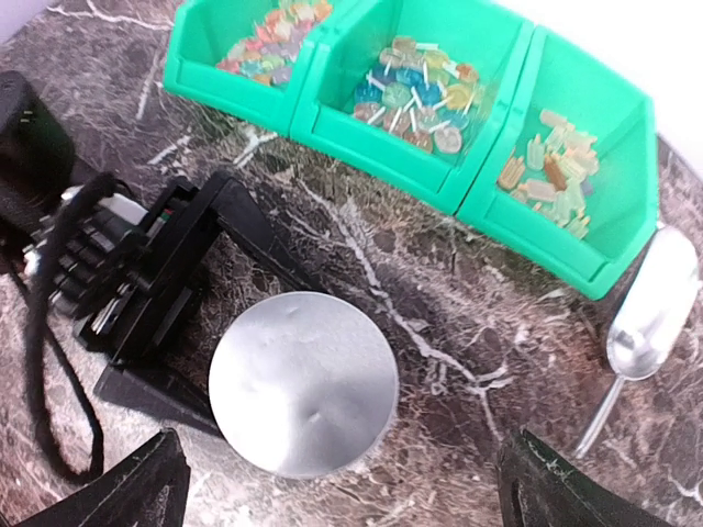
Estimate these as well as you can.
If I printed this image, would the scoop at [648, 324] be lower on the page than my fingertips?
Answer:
no
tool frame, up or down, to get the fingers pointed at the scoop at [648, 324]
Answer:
down
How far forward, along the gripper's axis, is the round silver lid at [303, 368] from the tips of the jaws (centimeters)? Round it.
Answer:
6 cm
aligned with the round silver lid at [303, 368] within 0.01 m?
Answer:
no
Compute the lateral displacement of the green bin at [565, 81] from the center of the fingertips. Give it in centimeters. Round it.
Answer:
right by 19 cm
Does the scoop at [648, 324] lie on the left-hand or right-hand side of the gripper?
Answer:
right
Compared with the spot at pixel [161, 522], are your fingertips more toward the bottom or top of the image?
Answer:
top
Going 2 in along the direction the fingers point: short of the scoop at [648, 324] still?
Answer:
yes
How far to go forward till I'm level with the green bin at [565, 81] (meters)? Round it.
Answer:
0.24 m
